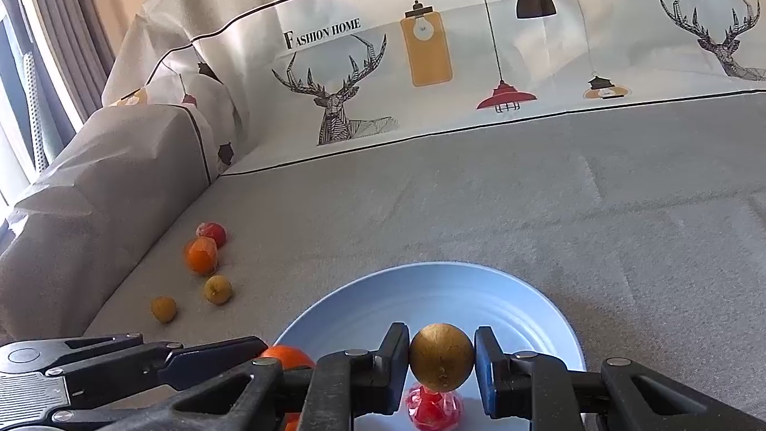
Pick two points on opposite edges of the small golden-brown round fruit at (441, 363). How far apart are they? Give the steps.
Actual size ≈ 2.2 cm
Edge pixels: (441, 323), (441, 392)
Size in pixels = 392 - 323 = 69 px
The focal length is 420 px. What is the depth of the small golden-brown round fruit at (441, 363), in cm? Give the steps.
Distance from the camera = focal length * actual size / size in pixels = 420 * 2.2 / 69 = 13.4 cm
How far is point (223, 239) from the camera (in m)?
0.430
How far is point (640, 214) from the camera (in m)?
0.322
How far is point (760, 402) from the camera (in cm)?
17.2
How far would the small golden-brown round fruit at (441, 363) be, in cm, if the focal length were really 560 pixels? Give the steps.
Distance from the camera = focal length * actual size / size in pixels = 560 * 2.2 / 69 = 17.9 cm
